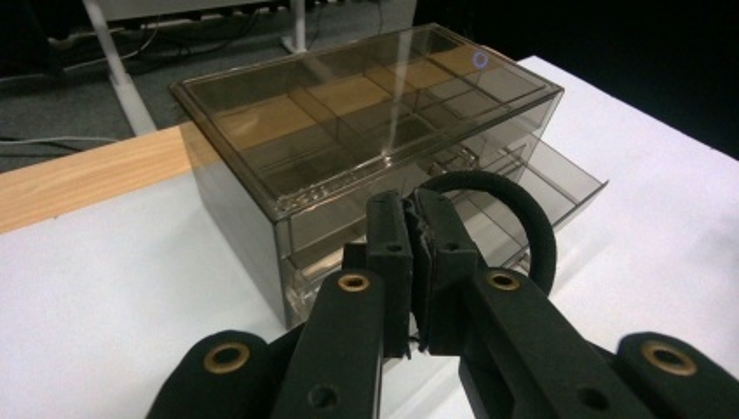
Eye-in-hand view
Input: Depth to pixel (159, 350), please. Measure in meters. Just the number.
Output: 0.221
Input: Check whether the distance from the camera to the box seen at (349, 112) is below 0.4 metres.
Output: Yep
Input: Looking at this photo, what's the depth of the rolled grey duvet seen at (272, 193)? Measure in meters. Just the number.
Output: Can't see any rolled grey duvet
